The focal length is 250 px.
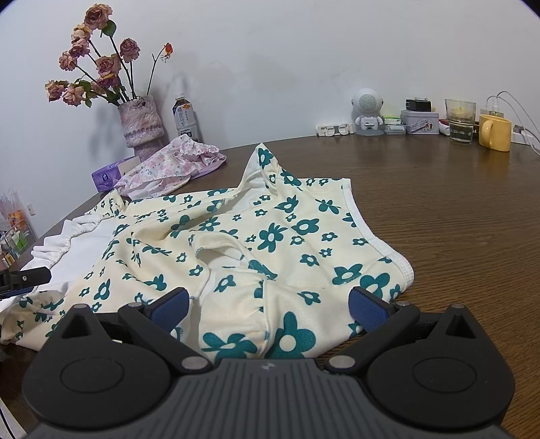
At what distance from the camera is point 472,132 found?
0.438 metres

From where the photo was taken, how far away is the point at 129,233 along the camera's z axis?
1.005 feet

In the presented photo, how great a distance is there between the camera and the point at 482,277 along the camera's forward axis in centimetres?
14.5

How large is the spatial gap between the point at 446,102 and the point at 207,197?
0.600 meters

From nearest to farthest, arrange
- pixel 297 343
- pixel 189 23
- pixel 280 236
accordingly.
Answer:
1. pixel 297 343
2. pixel 280 236
3. pixel 189 23

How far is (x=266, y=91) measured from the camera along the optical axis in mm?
662

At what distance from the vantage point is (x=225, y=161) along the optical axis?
580 millimetres

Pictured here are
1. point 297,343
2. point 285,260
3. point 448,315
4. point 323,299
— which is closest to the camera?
point 448,315

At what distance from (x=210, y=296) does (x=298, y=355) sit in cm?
6.3

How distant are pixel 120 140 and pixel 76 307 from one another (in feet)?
3.167

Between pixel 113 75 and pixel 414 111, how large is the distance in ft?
2.738

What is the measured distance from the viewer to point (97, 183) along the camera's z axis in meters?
0.626

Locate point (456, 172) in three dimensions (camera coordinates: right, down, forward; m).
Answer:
(0.305, -0.093, 0.321)

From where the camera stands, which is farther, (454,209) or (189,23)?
(189,23)

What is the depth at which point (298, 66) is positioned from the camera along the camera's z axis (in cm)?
60.9

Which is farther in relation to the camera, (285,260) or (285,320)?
(285,260)

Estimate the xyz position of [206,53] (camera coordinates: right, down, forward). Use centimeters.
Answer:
(-19.1, -53.6, 62.0)

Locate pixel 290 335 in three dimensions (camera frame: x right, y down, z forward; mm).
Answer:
(12, 59, 131)

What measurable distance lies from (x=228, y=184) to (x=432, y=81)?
66.9 cm

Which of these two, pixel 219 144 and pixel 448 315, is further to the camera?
pixel 219 144

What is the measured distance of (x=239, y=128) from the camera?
731 millimetres

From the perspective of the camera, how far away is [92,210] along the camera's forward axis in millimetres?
434

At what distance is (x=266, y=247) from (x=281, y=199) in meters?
0.100
